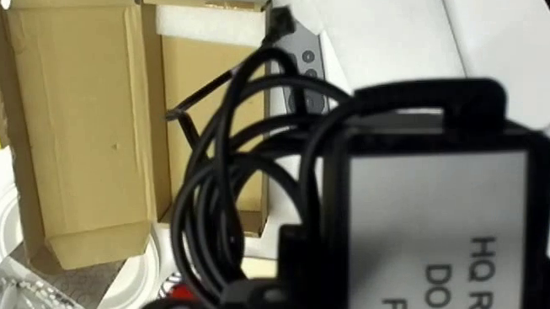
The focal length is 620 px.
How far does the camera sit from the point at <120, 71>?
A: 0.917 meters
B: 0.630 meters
B

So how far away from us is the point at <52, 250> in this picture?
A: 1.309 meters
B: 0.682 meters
B

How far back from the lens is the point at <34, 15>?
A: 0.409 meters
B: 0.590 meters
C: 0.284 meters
B

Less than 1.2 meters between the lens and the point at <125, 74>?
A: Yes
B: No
A

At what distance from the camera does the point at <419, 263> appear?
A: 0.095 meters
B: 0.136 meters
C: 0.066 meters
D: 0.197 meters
B

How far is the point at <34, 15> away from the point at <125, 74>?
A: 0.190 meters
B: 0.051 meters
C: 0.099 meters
C

